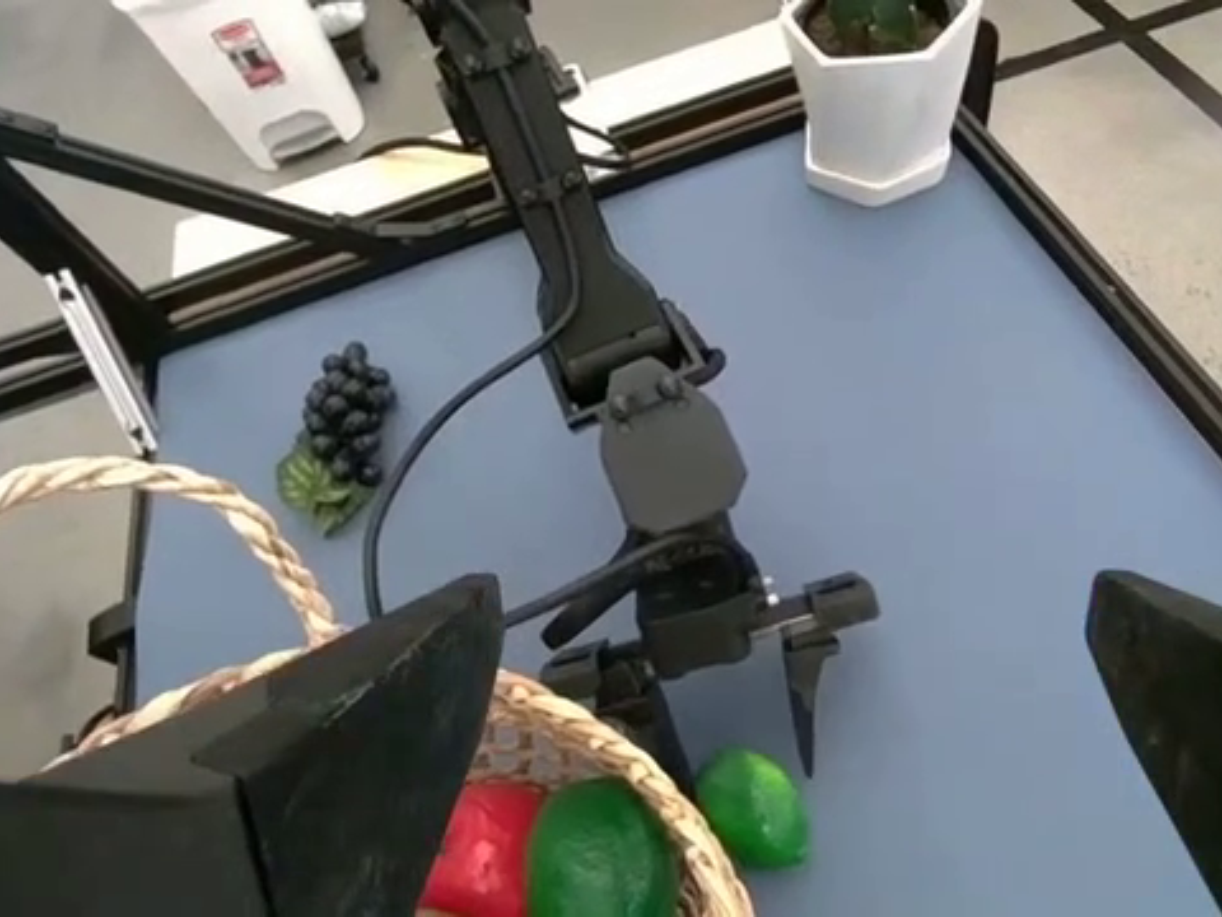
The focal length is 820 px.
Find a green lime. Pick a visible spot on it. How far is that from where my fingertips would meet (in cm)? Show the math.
Where the fingertips would meet: at (793, 603), depth: about 10.9 cm
Green lime: at (752, 806), depth: about 41.2 cm
Forward = object depth - fingertip depth = 41.2 - 10.9 = 30.3 cm
Right of the fingertips: about 0.9 cm
Down from the fingertips: about 15.4 cm
Total distance = sqrt(forward^2 + right^2 + down^2) = sqrt(30.3^2 + 0.9^2 + 15.4^2) = 34.0 cm
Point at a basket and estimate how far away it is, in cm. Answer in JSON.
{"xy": [538, 717], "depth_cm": 31.8}
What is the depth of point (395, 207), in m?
0.758
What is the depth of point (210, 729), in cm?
6.4
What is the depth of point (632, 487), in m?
0.354
